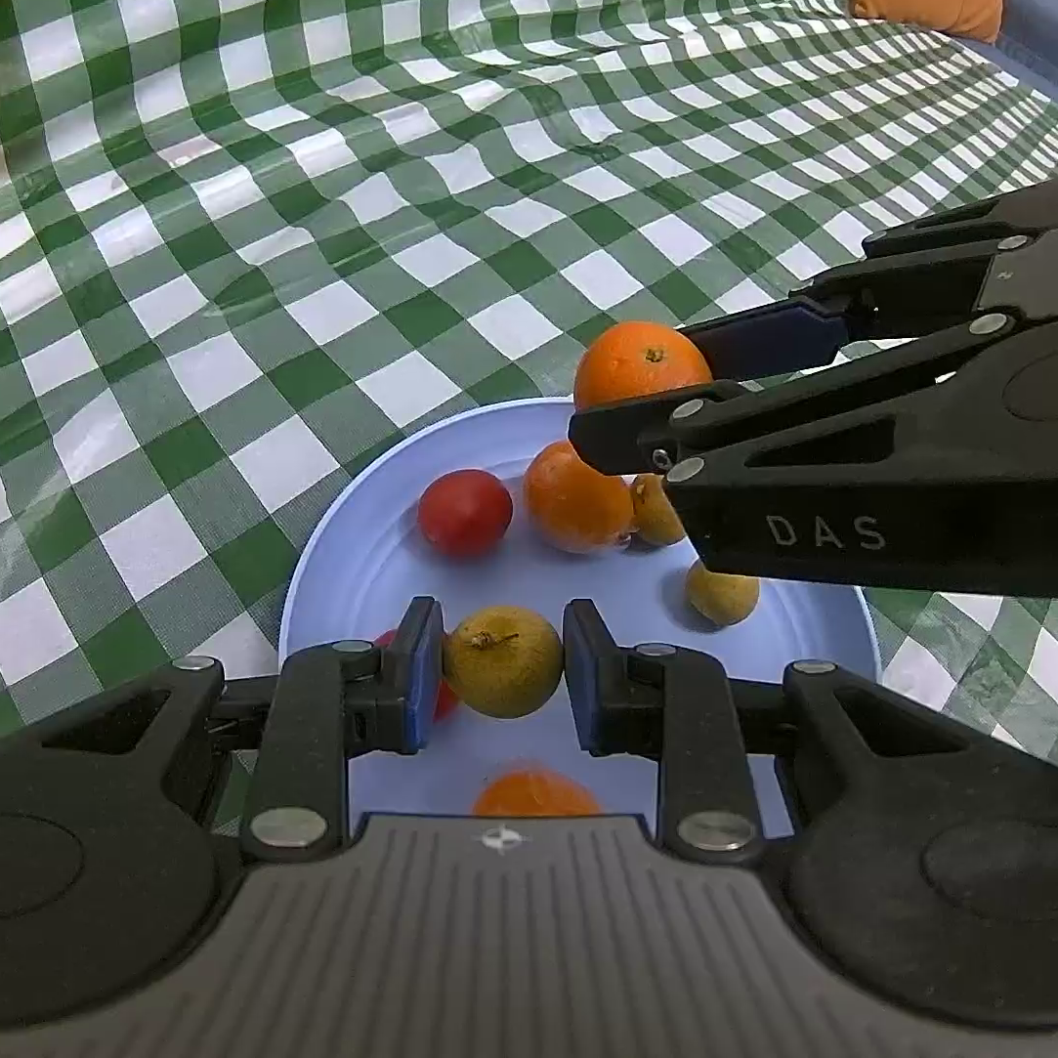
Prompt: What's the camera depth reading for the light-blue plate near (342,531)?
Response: Around 239 millimetres.

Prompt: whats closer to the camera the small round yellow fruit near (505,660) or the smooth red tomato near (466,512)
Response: The small round yellow fruit.

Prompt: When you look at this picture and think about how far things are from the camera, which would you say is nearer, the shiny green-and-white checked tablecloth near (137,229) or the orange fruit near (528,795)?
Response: The orange fruit.

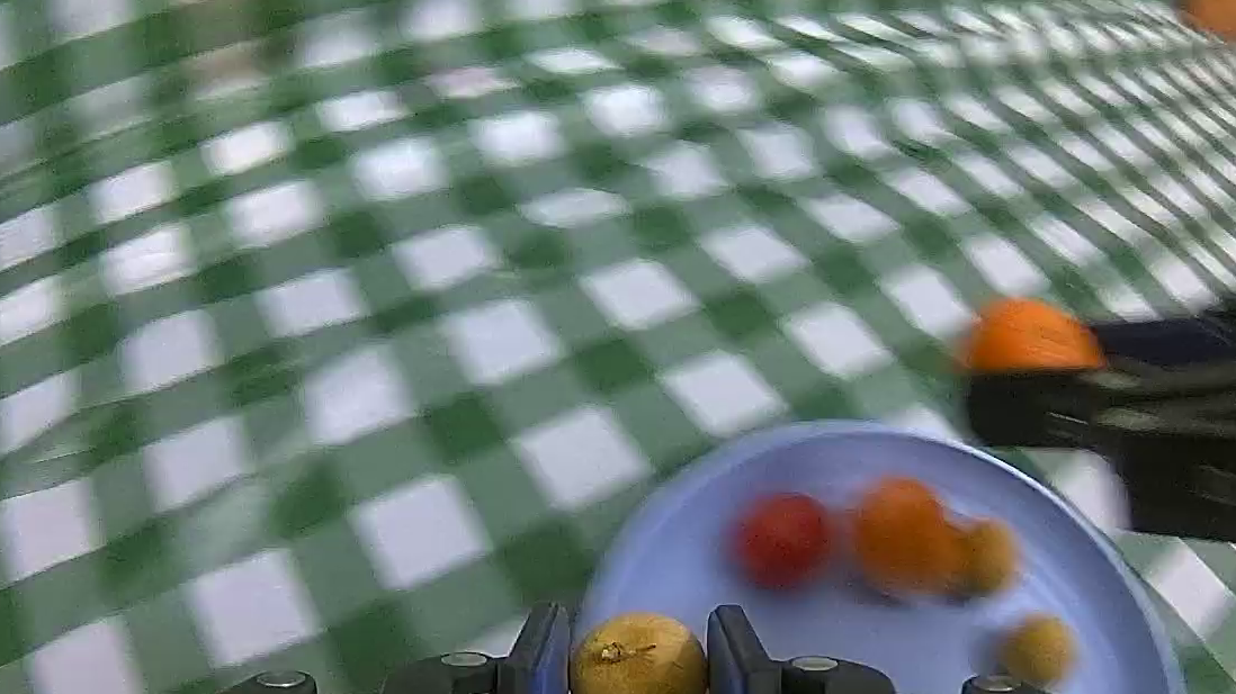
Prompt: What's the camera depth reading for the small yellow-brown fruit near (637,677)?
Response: Around 134 millimetres.

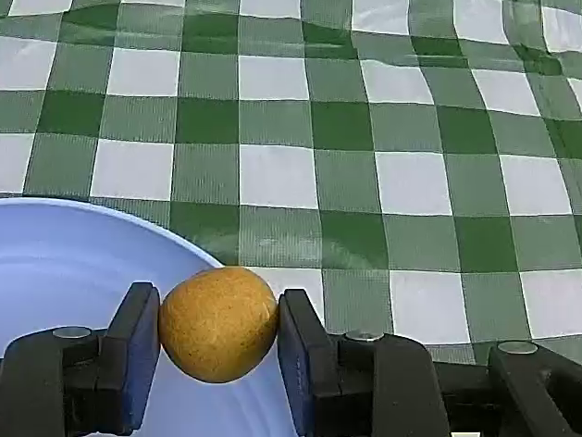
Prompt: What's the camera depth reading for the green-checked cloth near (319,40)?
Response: Around 354 millimetres.

